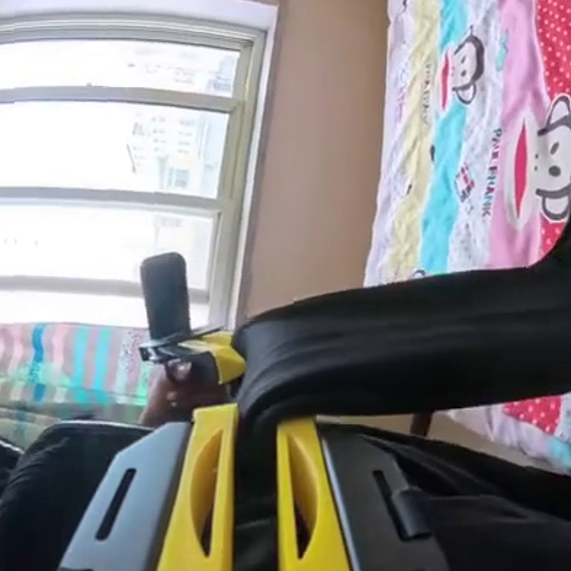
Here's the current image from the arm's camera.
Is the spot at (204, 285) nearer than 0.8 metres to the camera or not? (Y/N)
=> N.
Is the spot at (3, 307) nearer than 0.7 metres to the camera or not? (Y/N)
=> N.
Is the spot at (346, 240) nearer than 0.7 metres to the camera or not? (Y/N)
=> N.
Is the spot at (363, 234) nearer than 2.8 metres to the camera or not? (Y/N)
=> Y.
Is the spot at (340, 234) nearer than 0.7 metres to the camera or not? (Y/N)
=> N.
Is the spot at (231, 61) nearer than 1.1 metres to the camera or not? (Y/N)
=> N.
